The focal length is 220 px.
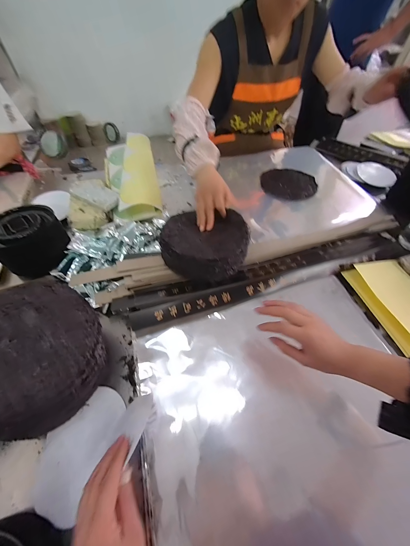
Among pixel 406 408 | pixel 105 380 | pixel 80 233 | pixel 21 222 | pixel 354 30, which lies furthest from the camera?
pixel 354 30

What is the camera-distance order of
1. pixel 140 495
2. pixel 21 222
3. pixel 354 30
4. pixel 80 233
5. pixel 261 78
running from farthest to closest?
1. pixel 354 30
2. pixel 261 78
3. pixel 80 233
4. pixel 21 222
5. pixel 140 495

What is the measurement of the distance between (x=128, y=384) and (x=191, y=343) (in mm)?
142

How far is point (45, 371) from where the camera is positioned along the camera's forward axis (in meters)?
0.295

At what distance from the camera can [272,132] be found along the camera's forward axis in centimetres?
95.7

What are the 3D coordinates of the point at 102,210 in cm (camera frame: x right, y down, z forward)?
(-29.6, -18.0, 62.1)

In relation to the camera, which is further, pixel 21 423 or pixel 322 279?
pixel 322 279

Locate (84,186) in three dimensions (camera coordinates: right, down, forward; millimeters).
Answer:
(-376, -270, 672)

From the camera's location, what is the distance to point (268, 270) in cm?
53.6

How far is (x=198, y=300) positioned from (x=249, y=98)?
74.5cm

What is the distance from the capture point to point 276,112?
80.4cm

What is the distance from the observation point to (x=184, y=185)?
82.0cm

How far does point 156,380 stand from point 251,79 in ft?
3.040

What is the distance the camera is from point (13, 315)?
0.335 meters

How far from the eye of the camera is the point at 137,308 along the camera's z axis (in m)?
0.453

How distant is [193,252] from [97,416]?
34.3 cm

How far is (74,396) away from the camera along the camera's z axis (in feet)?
1.051

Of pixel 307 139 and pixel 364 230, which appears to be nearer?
pixel 364 230

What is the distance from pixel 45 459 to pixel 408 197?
3.792 feet

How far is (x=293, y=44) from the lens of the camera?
27.08 inches

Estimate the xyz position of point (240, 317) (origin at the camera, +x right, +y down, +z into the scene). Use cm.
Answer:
(8.1, 10.3, 49.6)

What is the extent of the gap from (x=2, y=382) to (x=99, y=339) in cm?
12.0

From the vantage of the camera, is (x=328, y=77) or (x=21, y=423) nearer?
(x=21, y=423)
